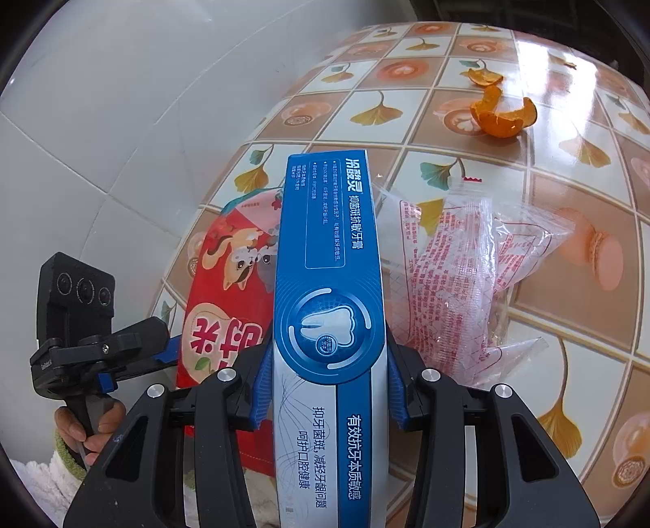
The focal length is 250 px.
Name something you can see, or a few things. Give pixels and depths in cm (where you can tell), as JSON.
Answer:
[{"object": "patterned table", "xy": [568, 325]}, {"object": "red snack bag", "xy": [226, 284], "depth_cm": 15.0}, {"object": "white tiled wall", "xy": [81, 122]}, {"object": "blue-and-white toothpaste box", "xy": [329, 260], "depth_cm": 10.7}]

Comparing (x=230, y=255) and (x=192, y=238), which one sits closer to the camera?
(x=230, y=255)

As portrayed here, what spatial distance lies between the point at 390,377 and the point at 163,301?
244 mm

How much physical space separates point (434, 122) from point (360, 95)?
10.7cm

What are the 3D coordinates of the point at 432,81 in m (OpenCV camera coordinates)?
(0.104, -0.196, 0.192)

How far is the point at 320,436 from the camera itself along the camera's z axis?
7.8 cm

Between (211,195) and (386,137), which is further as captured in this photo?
(211,195)

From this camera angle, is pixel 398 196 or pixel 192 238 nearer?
pixel 398 196

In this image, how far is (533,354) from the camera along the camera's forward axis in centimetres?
8.7

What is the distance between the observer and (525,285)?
10.1 cm

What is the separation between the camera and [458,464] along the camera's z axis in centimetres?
4.1

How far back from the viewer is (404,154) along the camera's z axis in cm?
17.0

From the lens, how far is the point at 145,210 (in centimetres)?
24.6

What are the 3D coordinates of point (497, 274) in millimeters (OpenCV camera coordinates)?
(86, 3, 111)

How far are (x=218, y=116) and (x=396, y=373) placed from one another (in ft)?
1.230

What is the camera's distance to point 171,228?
283 millimetres

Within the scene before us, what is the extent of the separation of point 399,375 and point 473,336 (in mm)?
49

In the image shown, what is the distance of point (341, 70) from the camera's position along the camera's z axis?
277 millimetres
